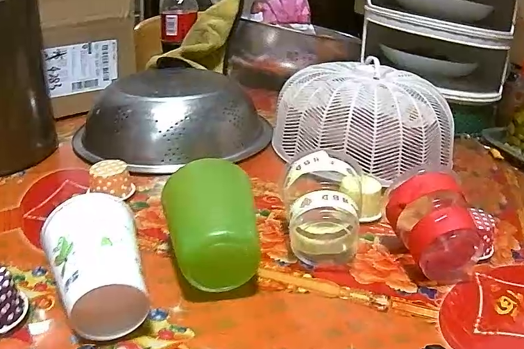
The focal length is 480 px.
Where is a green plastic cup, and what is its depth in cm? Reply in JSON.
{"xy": [210, 225], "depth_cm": 32.6}
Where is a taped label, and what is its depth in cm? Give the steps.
Pixel: (321, 202)
Edges: (290, 208), (354, 202)
Apparent span = √((354 − 290)² + (208 − 202)²) = 64 px
Real span ≈ 5.0 cm
Distance from the camera = focal length × real span / apparent span = 480 × 5.0 / 64 = 37.5 cm
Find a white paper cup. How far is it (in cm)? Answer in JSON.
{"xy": [93, 263], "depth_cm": 28.1}
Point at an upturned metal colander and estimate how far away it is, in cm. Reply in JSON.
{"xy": [170, 122], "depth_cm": 51.8}
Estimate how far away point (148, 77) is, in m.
0.597
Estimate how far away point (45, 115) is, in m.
0.532
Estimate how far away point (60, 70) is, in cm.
62.1
